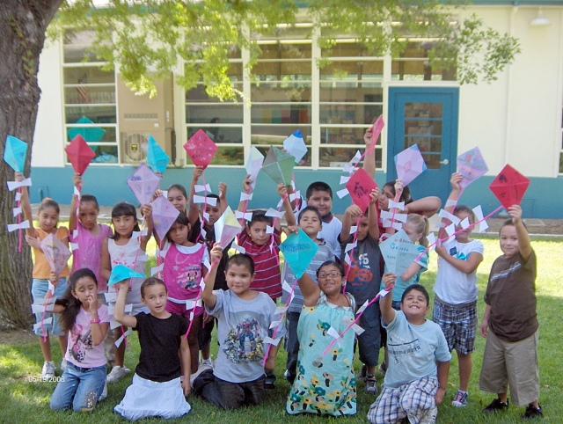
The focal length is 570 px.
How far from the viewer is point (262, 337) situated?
364 centimetres

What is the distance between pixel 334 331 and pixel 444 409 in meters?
0.89

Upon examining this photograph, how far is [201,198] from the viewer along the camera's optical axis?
12.9 feet

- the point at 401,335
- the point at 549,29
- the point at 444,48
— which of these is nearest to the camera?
the point at 401,335

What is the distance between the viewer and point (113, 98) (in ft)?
37.2

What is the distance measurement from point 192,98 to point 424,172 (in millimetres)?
4635

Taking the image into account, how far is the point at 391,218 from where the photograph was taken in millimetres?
3609

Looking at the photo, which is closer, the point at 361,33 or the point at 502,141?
the point at 361,33

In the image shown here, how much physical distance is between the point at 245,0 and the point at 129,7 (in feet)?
5.03

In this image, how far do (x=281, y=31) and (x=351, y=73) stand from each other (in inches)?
59.5

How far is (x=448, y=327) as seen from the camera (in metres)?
3.70

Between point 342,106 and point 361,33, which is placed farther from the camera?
point 342,106

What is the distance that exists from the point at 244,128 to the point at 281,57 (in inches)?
58.3

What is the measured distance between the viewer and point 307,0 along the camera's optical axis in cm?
786

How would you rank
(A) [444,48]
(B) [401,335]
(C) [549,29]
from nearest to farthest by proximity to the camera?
1. (B) [401,335]
2. (A) [444,48]
3. (C) [549,29]

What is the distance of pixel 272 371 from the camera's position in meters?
3.91

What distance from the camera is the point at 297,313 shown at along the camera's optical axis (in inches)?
151

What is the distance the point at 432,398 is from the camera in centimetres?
328

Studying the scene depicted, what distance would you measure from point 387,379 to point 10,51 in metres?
3.80

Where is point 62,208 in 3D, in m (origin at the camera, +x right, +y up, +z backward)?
(-4.32, 0.08, -11.23)

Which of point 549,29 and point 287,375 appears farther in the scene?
point 549,29

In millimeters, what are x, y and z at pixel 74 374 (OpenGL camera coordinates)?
(-1331, -1043, -3666)

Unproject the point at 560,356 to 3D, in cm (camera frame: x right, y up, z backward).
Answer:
(218, -113, -445)
